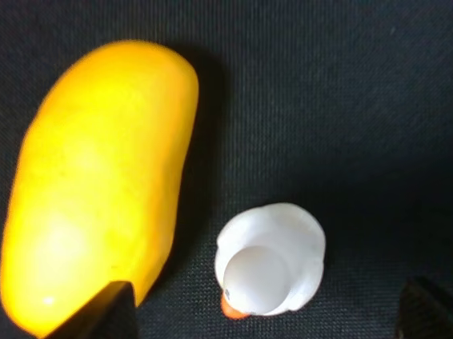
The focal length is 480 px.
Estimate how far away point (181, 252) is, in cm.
21.8
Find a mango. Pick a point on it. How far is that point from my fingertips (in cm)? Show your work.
Where the fingertips would meet: pixel (263, 312), depth ≈ 12.4 cm
Mango: pixel (94, 176), depth ≈ 16.7 cm
Ahead = object depth − fingertip depth = 16.7 − 12.4 = 4.3 cm
Right of the fingertips ≈ -5.7 cm
Down from the fingertips ≈ -3.6 cm
Straight-line distance = √(ahead² + right² + down²) = √(4.3² + (-5.7)² + (-3.6)²) = 8.0 cm
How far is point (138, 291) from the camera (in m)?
0.181
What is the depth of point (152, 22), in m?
0.218
